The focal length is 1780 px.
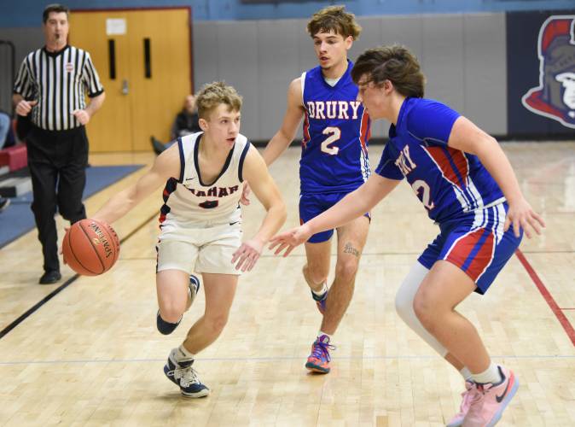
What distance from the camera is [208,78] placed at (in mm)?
32181

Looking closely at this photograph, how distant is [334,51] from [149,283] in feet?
13.0

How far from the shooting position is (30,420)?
24.7ft

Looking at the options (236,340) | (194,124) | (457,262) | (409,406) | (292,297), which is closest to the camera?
(457,262)

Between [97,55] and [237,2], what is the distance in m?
2.67

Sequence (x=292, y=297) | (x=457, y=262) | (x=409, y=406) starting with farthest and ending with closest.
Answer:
(x=292, y=297) → (x=409, y=406) → (x=457, y=262)

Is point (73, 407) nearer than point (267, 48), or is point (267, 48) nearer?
point (73, 407)

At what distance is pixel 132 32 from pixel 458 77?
5.82 meters

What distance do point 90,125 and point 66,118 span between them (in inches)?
786

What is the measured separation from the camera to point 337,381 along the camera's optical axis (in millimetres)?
8351

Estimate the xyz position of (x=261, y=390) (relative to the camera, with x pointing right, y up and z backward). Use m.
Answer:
(-0.12, -0.81, -8.17)

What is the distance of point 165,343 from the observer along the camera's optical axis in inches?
382

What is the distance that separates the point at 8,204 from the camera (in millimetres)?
19754

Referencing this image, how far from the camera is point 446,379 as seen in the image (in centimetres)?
827

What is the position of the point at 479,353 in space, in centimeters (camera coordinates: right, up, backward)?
(71, -52, -659)

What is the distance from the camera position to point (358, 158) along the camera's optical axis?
30.3ft

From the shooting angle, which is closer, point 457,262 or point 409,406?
point 457,262

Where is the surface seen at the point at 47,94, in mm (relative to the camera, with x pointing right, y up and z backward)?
(-1675, 830, -12442)

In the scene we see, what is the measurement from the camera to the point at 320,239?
919 centimetres

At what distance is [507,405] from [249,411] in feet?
3.89

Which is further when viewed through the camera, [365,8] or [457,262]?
[365,8]

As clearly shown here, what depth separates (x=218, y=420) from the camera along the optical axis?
24.4 feet

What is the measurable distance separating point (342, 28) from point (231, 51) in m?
22.8
